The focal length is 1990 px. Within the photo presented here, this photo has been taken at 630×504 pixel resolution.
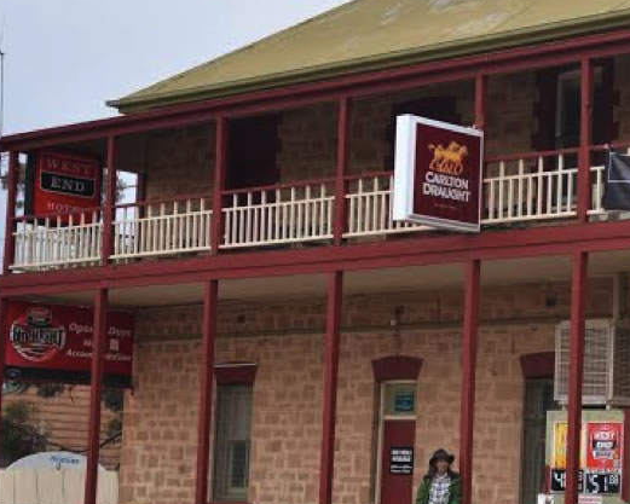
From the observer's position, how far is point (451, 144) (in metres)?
22.2

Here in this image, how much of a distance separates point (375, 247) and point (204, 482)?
3804mm

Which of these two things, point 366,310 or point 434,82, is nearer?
point 434,82

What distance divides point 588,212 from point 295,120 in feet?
26.0

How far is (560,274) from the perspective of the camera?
79.6 feet

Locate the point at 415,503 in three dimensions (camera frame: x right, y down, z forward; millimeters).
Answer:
(1269, 3181, 25129)

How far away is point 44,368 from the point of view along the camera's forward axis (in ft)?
94.2

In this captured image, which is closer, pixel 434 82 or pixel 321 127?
pixel 434 82

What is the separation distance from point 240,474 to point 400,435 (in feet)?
10.3

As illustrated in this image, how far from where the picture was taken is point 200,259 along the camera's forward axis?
85.0 feet

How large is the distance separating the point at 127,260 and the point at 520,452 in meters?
6.85

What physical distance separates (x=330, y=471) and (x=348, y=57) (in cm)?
583

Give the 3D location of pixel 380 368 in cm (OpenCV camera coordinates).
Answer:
(89, 159, 2715)

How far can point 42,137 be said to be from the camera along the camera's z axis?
92.2ft

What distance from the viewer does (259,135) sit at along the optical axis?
29117 mm

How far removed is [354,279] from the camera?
25747mm

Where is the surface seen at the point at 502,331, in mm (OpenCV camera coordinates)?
(2413, 1028, 25582)

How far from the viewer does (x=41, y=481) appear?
32.0 meters

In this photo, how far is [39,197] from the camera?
2835 centimetres

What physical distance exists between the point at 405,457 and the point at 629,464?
202 inches
